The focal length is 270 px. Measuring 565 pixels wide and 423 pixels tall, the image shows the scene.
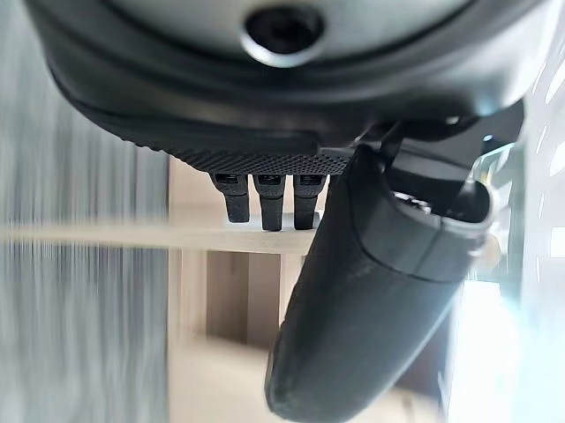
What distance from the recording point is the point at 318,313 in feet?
0.268

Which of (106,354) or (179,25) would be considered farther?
(106,354)

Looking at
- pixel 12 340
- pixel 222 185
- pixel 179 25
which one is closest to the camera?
pixel 179 25

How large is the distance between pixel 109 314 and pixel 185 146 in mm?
821

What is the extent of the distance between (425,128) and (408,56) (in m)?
0.018

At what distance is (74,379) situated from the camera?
0.627 metres

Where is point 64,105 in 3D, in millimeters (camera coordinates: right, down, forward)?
(-522, -264, 601)

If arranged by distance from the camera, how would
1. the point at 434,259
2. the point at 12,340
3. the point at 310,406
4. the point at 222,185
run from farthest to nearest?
the point at 12,340 → the point at 222,185 → the point at 310,406 → the point at 434,259

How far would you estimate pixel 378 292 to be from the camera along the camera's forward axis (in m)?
0.073

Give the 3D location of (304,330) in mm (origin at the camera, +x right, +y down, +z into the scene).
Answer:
(3, 35, 87)

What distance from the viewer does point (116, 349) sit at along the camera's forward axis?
2.335 feet

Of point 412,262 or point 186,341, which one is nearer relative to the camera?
point 412,262

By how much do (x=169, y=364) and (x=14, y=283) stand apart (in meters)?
0.466

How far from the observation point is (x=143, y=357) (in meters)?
0.771

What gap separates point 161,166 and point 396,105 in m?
0.902

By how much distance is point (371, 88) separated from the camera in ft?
0.165

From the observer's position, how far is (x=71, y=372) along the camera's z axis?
0.621 metres

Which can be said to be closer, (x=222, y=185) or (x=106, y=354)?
(x=222, y=185)

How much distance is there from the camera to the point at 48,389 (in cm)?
57.7

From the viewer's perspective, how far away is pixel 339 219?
7.3 centimetres

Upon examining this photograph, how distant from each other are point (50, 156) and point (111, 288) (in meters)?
0.343

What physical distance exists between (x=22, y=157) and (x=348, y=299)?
2.495 feet

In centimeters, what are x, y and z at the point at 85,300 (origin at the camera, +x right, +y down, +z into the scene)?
(-50.8, 19.2, 64.7)
